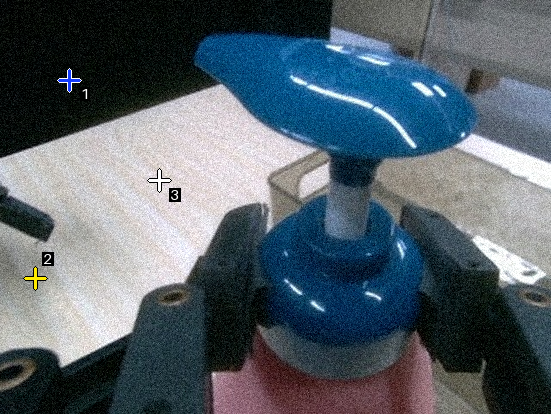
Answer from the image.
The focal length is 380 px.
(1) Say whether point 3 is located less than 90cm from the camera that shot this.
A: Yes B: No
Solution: A
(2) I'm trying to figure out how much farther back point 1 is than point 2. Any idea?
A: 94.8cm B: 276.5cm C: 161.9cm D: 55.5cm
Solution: D
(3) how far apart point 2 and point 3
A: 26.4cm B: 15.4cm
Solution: B
